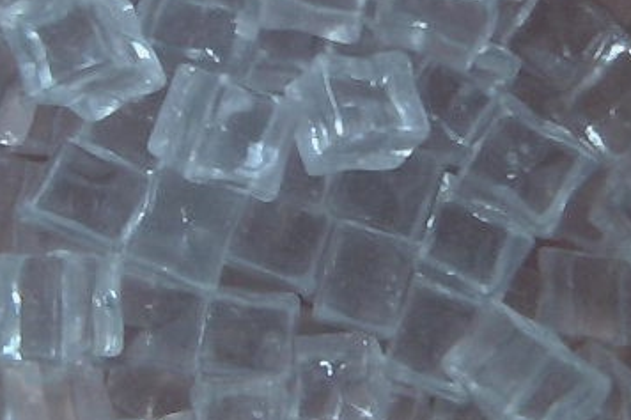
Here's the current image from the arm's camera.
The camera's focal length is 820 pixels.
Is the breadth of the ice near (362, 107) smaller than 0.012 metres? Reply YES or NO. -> NO
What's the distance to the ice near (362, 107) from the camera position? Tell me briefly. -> The ice near (362, 107) is at a depth of 17.7 centimetres.
